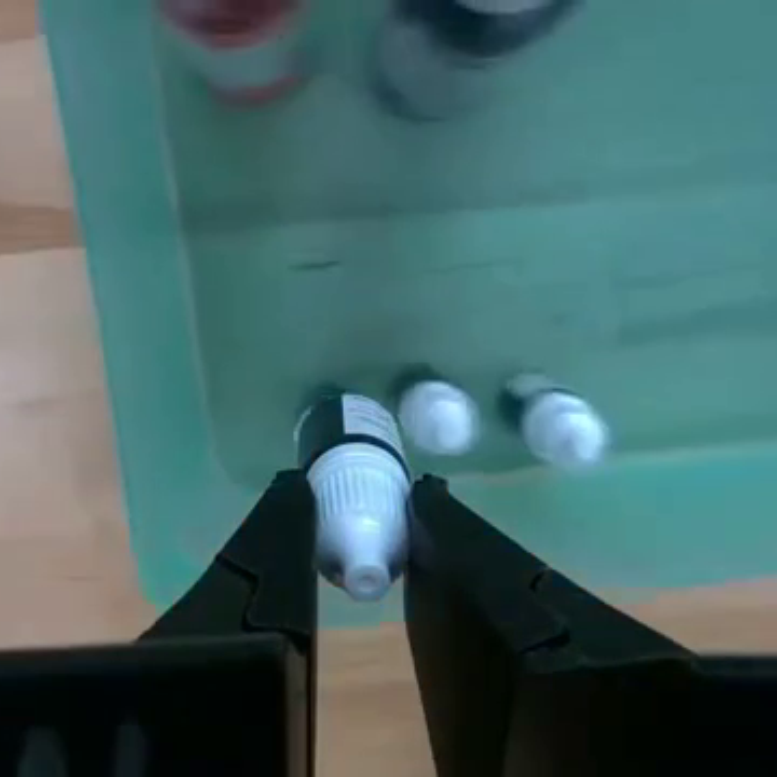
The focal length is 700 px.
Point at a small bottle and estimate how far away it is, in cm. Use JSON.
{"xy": [350, 460], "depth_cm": 10.2}
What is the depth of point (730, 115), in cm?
19.6
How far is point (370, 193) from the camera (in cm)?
20.0
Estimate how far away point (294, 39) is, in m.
0.160
